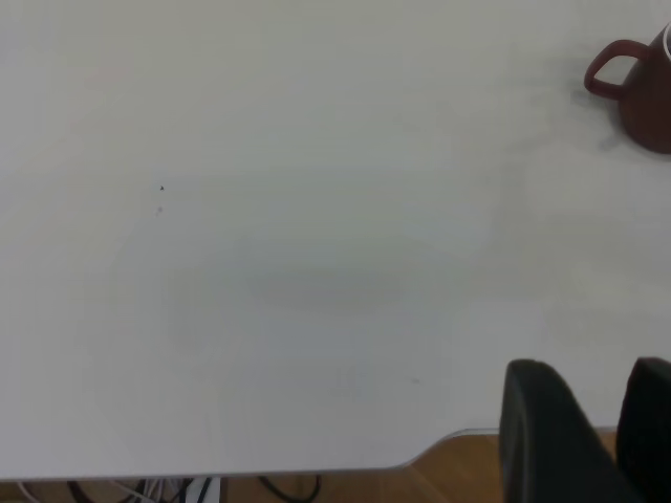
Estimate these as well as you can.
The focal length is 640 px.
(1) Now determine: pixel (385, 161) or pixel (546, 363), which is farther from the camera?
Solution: Pixel (385, 161) is further away.
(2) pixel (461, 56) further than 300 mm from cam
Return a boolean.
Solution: True
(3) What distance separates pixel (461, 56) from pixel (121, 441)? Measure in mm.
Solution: Straight line: 456 mm.
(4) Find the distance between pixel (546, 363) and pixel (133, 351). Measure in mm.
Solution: It's about 314 mm.
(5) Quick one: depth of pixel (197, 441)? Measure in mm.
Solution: It's roughly 466 mm from the lens.
